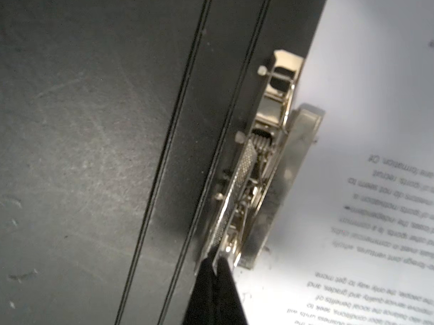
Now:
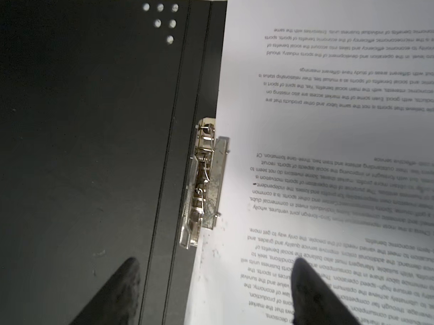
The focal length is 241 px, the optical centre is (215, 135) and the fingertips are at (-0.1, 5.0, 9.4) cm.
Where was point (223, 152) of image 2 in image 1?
[305, 141]
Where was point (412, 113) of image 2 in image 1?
out of view
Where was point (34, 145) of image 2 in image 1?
out of view
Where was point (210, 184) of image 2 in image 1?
[265, 197]
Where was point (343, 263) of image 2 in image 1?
out of view
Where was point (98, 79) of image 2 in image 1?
out of view
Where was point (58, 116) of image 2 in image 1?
out of view
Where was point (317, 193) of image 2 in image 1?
out of view
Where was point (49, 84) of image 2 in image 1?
out of view
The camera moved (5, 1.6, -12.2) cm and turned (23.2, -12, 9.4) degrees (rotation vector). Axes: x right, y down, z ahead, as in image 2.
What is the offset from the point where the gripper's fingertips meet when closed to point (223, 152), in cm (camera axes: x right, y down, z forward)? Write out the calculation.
Match in image 1: (305, 141)
Lens distortion: small
Corrected for the turn = (305, 141) rotated by (-23.2, 12, -9.4) degrees = (389, 229)
Parallax in x = 389 − 223 = 166 px
Pixels from centre = 389 − 215 = 174 px
Depth = (focal length × move right − pixels from centre × move ahead) / parallax = (241 × 5 − 174 × (-12.2)) / 166 = (1205 − (-2122.8)) / 166 = 3327.8 / 166 = 20.0 cm
Right of the camera = (x − centre x) × depth / focal length = (223 − 215) × 20.0 / 241 = 0.7 cm
Down from the camera = (y − centre y) × depth / focal length = (152 − 135) × 20.0 / 241 = 1.4 cm
From the fingertips = (right, down, depth) − fingertips = (0.7, 1.4, 20.0) − (-0.1, 5.0, 9.4) = (0.8, -3.6, 10.6) cm
Would the fingertips close on that exact spot? no
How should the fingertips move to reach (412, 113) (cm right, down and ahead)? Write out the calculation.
Match in image 1: out of view, so can't triangulate
Depth by eye ≈ 18.2 cm
Right of the camera = (x − centre x) × depth / focal length = (412 − 215) × 18.2 / 241 = 14.9 cm
Down from the camera = (y − centre y) × depth / focal length = (113 − 135) × 18.2 / 241 = -1.7 cm
From the fingertips = (right, down, depth) − fingertips = (14.9, -1.7, 18.2) − (-0.1, 5.0, 9.4) = (15.0, -6.7, 8.8) cm
Would the fingertips close on that exact spot? no
